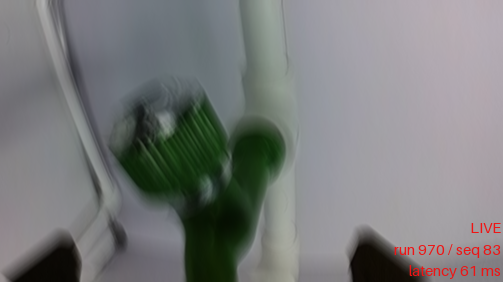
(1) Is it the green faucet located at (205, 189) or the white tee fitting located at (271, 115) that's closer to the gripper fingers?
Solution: the green faucet
